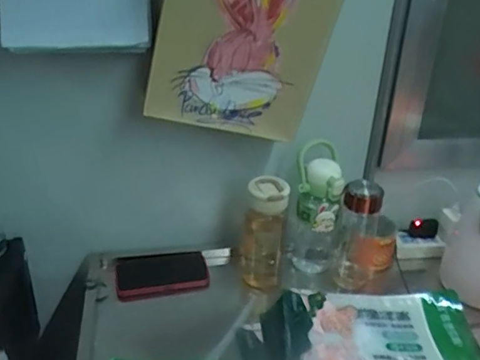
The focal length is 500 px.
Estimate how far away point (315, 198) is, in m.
0.90
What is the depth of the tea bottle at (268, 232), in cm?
89.9
